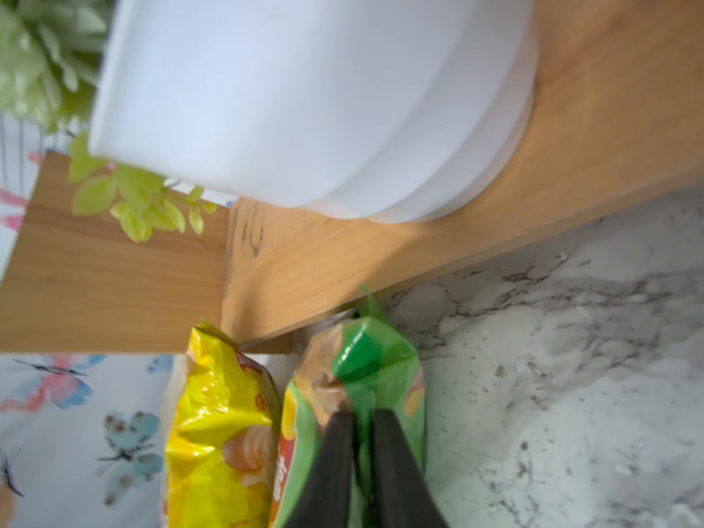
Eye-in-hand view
Input: quick q: the point at x=650, y=46 under 2.7 inches from the cam?
Output: nope
Input: quick q: the white flower pot @ x=295, y=113 under 5.2 inches from the cam?
Output: yep
Input: quick q: the wooden shelf @ x=387, y=261 under 3 inches from the cam?
Output: nope
Input: quick q: the point at x=625, y=474 under 2 inches from the cam?
Output: nope
